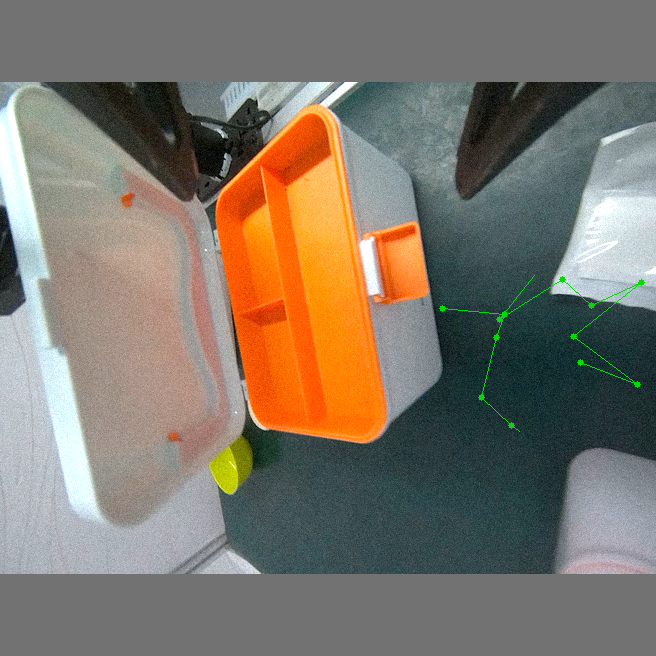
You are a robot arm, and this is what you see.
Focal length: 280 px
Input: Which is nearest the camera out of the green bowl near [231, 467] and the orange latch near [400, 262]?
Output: the orange latch
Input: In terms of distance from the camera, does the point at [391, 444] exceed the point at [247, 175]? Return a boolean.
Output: true
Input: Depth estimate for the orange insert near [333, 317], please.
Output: 22.2 cm
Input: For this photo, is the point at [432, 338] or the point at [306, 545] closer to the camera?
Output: the point at [432, 338]
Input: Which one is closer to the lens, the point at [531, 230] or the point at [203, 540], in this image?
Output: the point at [531, 230]
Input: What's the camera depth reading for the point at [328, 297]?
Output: 22.3 cm
